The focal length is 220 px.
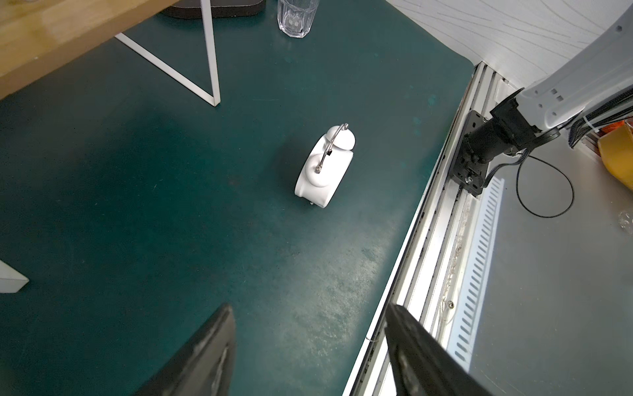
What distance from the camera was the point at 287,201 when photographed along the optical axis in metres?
0.32

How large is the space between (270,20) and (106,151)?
0.36 metres

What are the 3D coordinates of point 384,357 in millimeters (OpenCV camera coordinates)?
(91, 198, 282)

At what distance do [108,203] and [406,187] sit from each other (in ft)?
1.39

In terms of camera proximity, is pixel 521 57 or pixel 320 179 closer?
pixel 320 179

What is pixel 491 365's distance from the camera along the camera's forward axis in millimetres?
313

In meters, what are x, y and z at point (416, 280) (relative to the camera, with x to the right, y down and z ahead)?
(0.154, 0.124, 0.329)

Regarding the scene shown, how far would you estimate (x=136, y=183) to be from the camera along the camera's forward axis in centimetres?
27.7

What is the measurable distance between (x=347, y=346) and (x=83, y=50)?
1.184ft

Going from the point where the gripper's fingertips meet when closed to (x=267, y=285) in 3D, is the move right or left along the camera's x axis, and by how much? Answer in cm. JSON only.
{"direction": "left", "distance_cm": 5.7}

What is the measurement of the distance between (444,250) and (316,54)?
1.342 ft

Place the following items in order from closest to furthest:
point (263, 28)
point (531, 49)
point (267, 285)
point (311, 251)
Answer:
point (267, 285) < point (311, 251) < point (263, 28) < point (531, 49)

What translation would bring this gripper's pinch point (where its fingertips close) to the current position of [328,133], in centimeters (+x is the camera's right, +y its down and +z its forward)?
(1.9, -11.6, 17.3)

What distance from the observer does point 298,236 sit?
0.31 metres

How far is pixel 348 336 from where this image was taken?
28.1 centimetres

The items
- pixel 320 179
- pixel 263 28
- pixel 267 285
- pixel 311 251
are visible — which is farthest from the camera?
pixel 263 28

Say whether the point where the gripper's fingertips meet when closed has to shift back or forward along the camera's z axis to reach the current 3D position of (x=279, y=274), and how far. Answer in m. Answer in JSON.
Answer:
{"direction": "forward", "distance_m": 0.189}

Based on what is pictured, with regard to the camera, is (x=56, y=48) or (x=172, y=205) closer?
(x=56, y=48)

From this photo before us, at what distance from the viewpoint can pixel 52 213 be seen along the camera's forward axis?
0.24 meters

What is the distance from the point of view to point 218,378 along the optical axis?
79 mm

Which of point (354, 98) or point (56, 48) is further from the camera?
point (354, 98)

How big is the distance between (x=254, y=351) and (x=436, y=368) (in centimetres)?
24.4

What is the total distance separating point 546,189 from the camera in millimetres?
486

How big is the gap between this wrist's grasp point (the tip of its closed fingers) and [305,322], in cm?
20.5

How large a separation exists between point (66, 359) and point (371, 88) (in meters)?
0.55

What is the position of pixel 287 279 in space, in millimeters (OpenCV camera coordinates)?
(-33, 106, 285)

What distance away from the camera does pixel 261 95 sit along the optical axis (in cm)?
37.2
